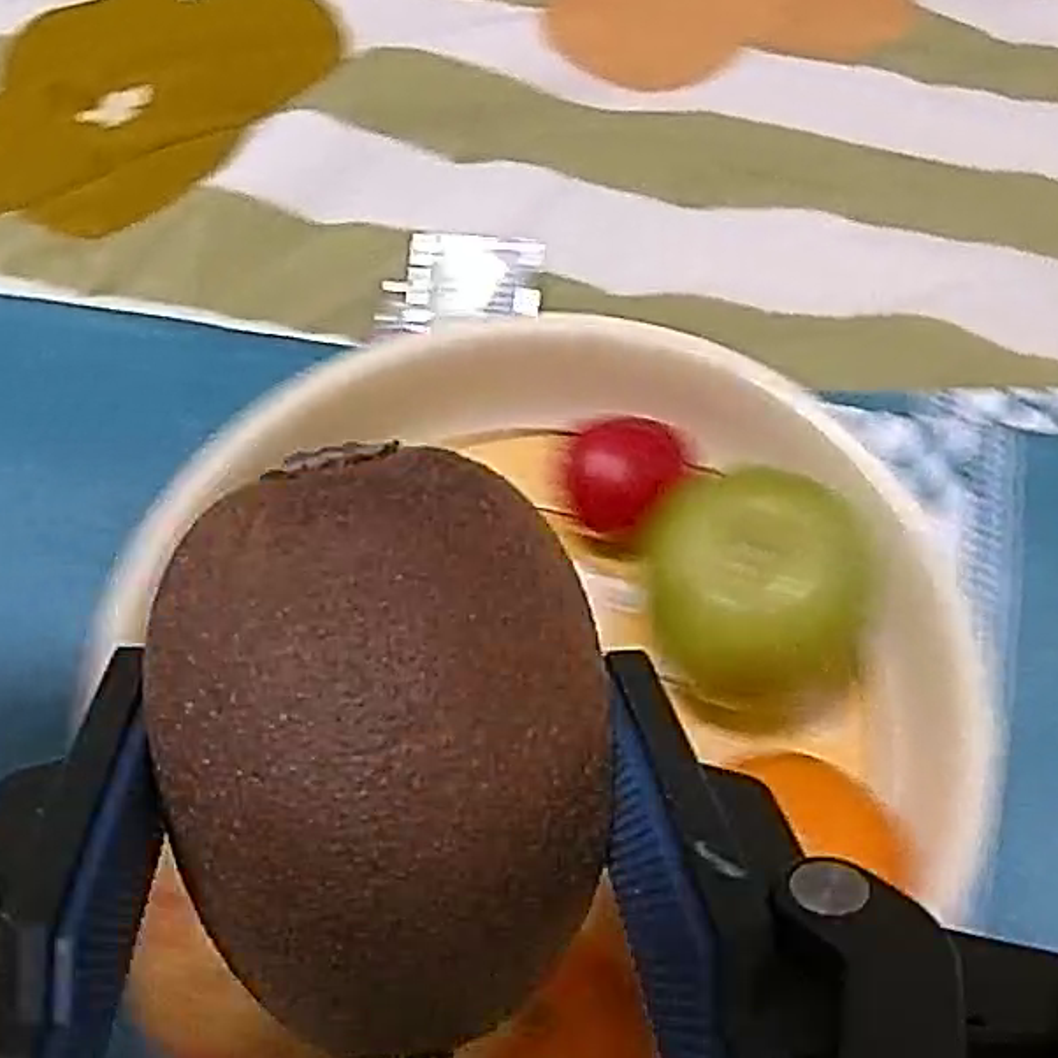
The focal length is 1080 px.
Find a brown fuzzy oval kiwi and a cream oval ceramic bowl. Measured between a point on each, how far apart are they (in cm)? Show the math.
Brown fuzzy oval kiwi: at (375, 672), depth ≈ 9.6 cm
Cream oval ceramic bowl: at (921, 735), depth ≈ 21.4 cm
Difference across the image ≈ 13.4 cm
Depth difference = 21.4 − 9.6 = 11.8 cm
Total distance = √(difference across the image² + depth difference²) = √(13.4² + 11.8²) = 17.9 cm
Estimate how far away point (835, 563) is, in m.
0.206
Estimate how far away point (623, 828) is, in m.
0.099
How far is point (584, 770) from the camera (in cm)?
9.9
